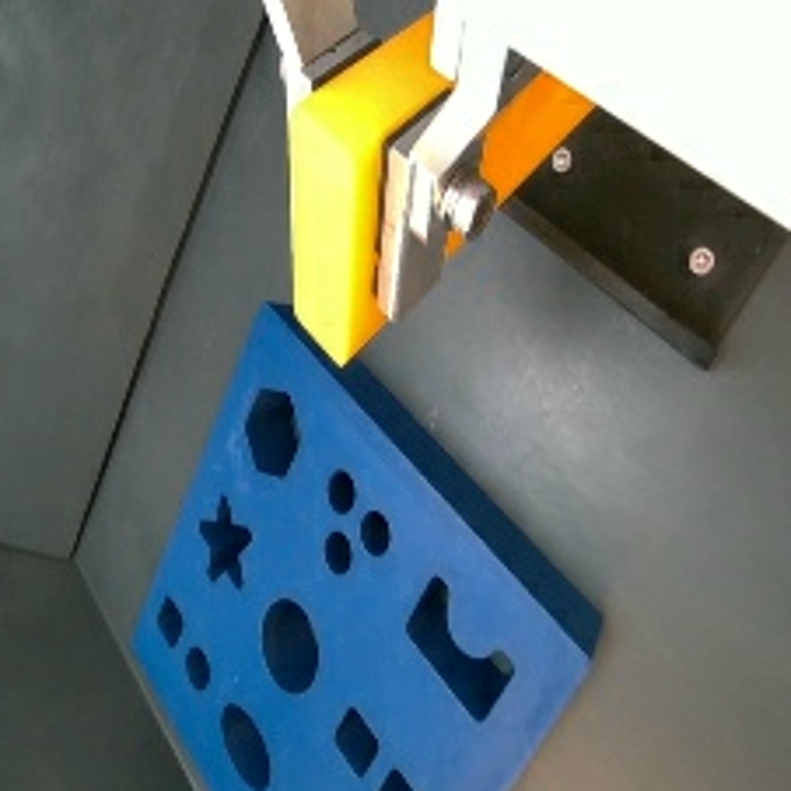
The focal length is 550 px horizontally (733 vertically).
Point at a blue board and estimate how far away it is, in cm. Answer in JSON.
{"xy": [334, 610], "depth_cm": 31.4}
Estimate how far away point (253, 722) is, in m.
0.383
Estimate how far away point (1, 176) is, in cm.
40.3
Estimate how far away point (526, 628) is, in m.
0.257
